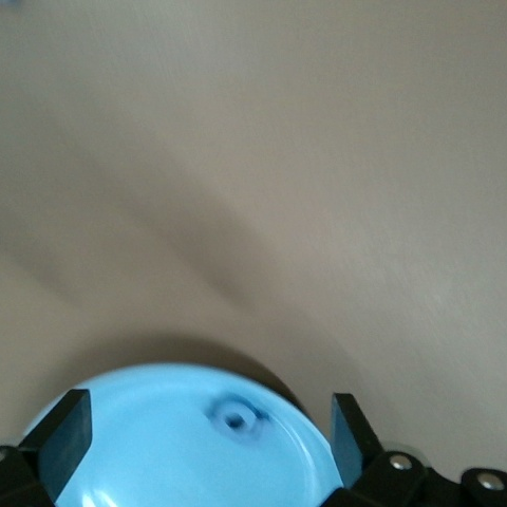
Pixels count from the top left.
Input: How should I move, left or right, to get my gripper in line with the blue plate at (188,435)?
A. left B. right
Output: A
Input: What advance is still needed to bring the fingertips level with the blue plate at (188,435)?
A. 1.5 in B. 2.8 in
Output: B
